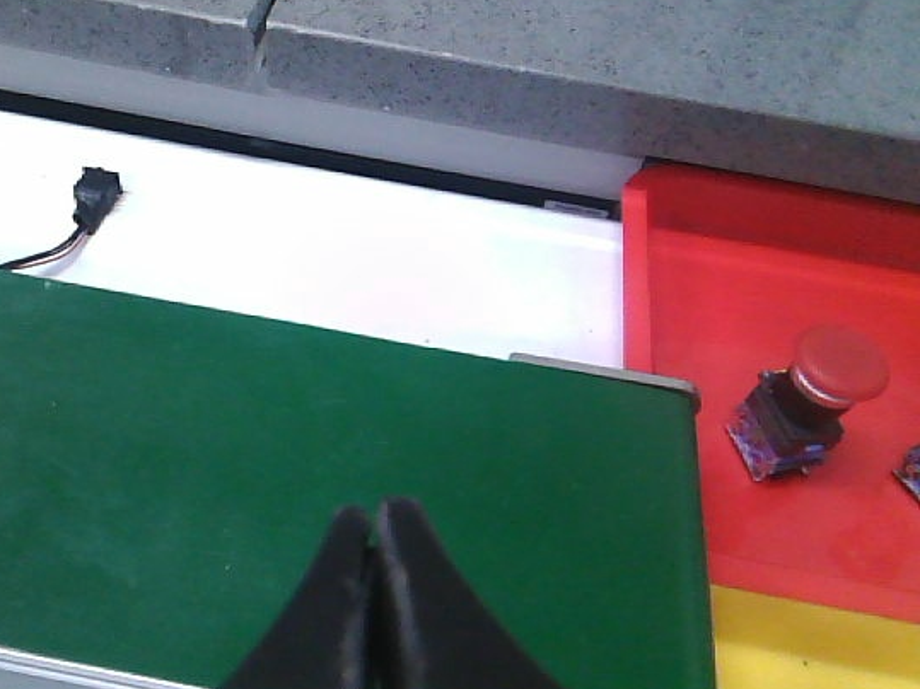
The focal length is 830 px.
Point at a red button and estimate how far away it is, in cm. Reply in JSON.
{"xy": [842, 369], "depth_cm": 33.7}
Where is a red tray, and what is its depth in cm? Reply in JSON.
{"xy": [739, 261], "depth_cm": 47.1}
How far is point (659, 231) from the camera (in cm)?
48.3
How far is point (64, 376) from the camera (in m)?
0.320
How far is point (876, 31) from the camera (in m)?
0.466
